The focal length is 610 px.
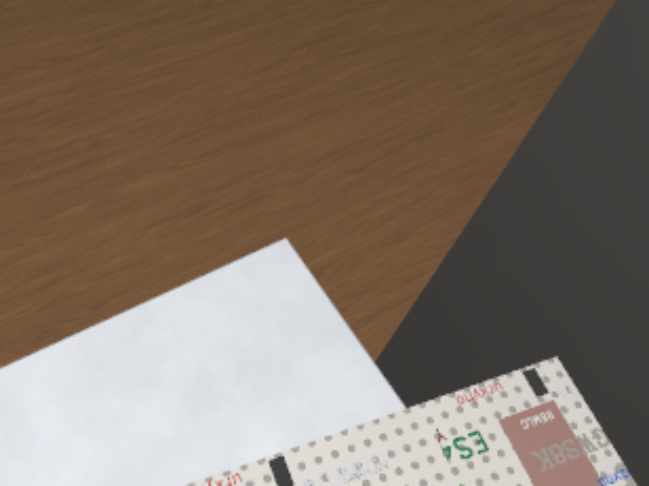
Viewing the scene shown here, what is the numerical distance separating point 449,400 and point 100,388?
24.1cm

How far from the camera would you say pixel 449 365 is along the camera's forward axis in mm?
924

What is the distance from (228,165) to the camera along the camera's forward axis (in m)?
1.664

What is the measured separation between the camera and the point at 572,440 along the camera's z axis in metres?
0.431

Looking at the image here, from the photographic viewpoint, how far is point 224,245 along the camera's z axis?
152.2cm

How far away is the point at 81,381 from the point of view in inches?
15.32

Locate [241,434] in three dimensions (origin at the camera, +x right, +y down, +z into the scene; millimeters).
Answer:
(-55, 127, 390)

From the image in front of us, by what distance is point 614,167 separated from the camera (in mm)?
574

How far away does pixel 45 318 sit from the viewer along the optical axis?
1.329 metres

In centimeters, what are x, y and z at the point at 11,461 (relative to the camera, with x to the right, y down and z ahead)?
(-19.6, 13.7, 35.3)

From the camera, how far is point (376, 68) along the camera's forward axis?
77.49 inches

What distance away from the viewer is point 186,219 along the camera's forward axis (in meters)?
1.543

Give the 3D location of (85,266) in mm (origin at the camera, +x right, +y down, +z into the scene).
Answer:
(-580, 56, 1420)
